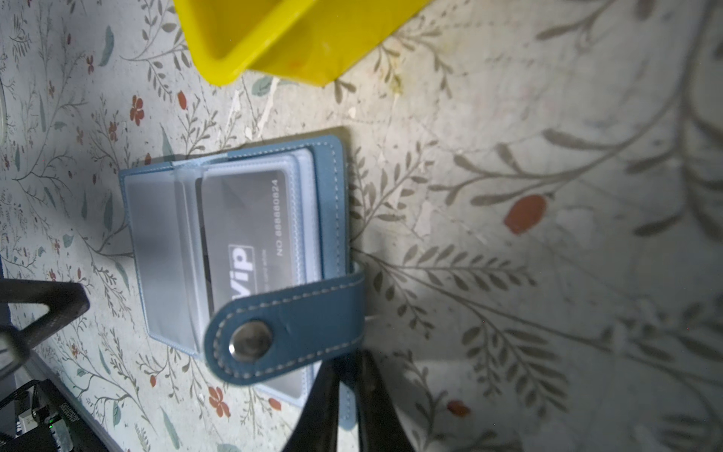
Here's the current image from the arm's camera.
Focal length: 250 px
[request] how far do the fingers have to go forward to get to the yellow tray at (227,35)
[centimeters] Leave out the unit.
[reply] 1.4
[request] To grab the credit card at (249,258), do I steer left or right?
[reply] left
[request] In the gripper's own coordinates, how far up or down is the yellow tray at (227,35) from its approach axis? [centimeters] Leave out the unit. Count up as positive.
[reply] 9.9
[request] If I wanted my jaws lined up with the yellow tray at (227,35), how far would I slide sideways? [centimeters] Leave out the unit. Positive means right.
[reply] -3.2
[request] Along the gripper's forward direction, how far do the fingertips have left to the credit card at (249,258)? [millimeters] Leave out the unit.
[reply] 26
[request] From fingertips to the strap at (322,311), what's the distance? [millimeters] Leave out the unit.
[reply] 38
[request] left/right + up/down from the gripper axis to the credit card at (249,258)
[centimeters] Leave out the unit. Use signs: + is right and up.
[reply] [-4.3, 2.8]
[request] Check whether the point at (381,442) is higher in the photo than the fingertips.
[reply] no
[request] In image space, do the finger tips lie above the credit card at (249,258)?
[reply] no
